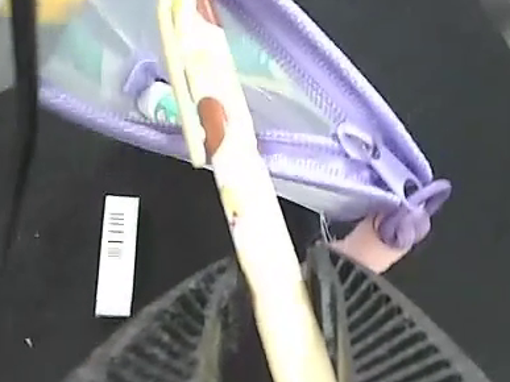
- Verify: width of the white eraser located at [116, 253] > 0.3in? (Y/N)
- Y
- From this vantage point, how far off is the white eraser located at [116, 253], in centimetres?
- It's 30.5cm away.
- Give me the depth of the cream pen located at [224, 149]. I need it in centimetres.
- Its depth is about 13.3cm.
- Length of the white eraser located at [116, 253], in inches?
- It's 2.4in long.
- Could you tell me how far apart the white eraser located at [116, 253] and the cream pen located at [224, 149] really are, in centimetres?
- 19.7cm
